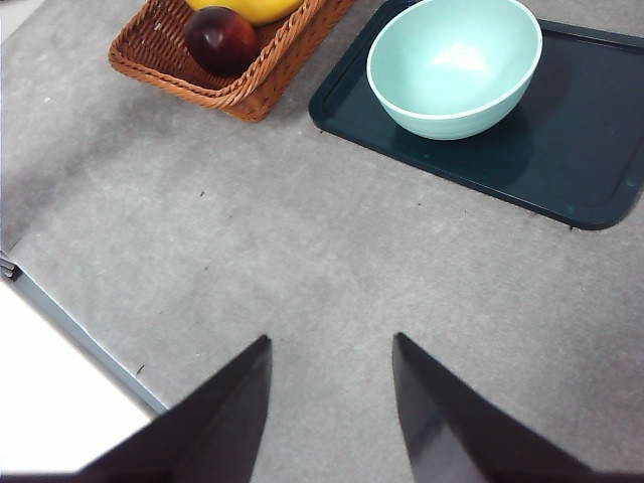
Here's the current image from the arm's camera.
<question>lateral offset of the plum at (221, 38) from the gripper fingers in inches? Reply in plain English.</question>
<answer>The side offset from the fingertips to the plum at (221, 38) works out to 3.8 inches left.</answer>
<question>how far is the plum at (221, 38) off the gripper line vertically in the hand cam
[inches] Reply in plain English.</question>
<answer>Aligning the fingers with the plum at (221, 38), as seen in the wrist camera, takes a vertical move of 3.7 inches up.</answer>
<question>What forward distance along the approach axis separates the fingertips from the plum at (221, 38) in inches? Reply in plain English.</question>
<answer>Counting only the direction the gripper points, the plum at (221, 38) is ahead of the jaw tips by 13.6 inches.</answer>
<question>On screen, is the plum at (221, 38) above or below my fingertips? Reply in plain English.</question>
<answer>In the image, the plum at (221, 38) is above the fingertips.</answer>
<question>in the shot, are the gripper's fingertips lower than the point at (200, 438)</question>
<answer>No.</answer>
